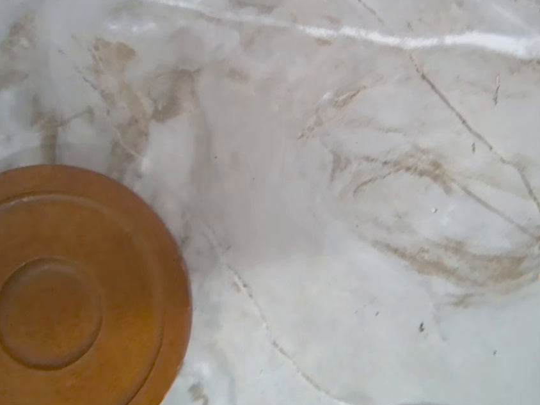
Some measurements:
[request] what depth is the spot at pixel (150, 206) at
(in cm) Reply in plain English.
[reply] In this image, the depth of the spot at pixel (150, 206) is roughly 17.3 centimeters.
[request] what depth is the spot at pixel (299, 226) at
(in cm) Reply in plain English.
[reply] In this image, the depth of the spot at pixel (299, 226) is roughly 18.8 centimeters.
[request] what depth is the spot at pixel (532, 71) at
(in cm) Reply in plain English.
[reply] In this image, the depth of the spot at pixel (532, 71) is roughly 21.4 centimeters.
